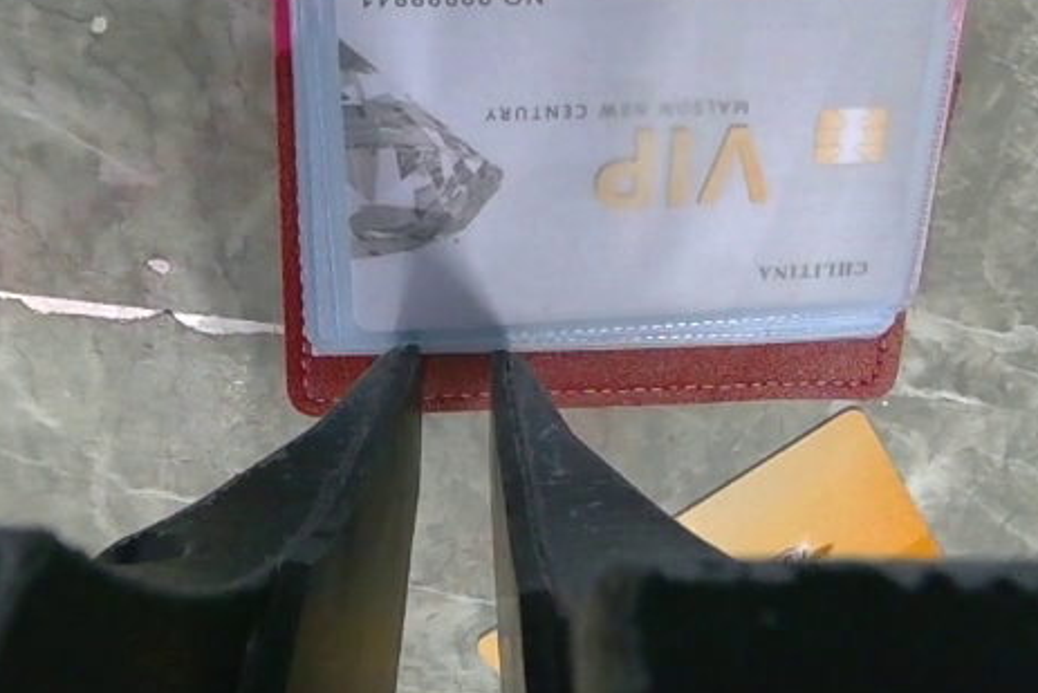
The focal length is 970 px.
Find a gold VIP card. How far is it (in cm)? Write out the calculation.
Position in the image: (640, 124)
Edges: (344, 154), (938, 147)
Apparent span = sqrt((938 - 344)^2 + (154 - 147)^2) = 594 px
Physical span ≈ 9.0 cm
Depth = focal length * physical span / apparent span = 970 * 9.0 / 594 = 14.7 cm
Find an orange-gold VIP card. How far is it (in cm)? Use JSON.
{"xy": [817, 501], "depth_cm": 18.5}
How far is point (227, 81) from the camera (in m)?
0.139
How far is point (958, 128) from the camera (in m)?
0.160
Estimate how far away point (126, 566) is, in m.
0.068
